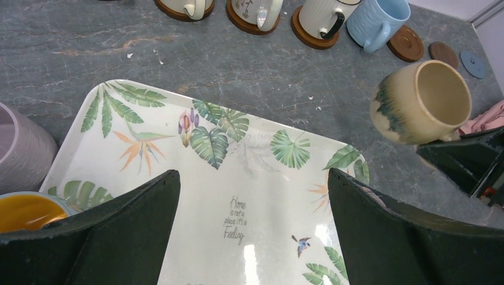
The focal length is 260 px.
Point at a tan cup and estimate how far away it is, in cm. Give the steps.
Pixel: (421, 101)
Edge pixels: (415, 63), (425, 143)
Size in pixels = sqrt((425 - 415)^2 + (143 - 63)^2) = 81 px
Real size ≈ 9.6 cm
Depth = focal length * real size / size in pixels = 260 * 9.6 / 81 = 30.8 cm
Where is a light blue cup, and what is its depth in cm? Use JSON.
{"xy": [380, 16], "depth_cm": 50.0}
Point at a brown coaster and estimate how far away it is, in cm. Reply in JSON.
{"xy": [249, 28], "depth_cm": 48.0}
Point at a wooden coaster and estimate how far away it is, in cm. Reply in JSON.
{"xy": [317, 44], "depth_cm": 51.9}
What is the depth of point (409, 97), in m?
0.292
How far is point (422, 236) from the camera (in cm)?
6.5
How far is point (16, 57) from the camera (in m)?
0.348
